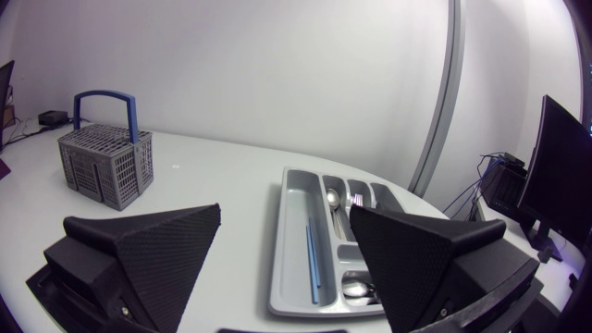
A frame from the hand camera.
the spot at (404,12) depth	62.6 cm.
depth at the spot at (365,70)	72.4 cm.
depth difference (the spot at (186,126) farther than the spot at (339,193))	26.1 cm.
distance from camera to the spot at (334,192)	49.8 cm.
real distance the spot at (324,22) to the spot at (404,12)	37.6 cm.
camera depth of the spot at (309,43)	67.8 cm.
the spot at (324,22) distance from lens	64.9 cm.
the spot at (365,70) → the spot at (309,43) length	24.1 cm.
